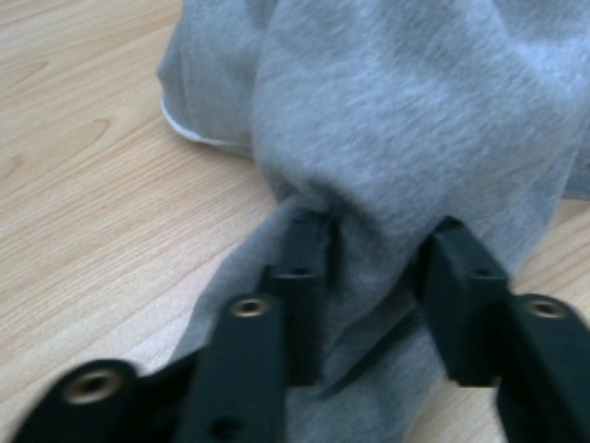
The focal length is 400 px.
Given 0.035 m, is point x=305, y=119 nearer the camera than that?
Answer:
nope
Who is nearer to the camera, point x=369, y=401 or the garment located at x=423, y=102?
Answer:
the garment located at x=423, y=102
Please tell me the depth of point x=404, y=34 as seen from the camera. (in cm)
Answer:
8.3 cm
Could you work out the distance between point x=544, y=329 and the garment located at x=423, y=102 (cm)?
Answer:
4.9 cm
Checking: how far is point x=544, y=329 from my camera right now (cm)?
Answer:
6.0 cm
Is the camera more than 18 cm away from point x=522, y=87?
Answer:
nope
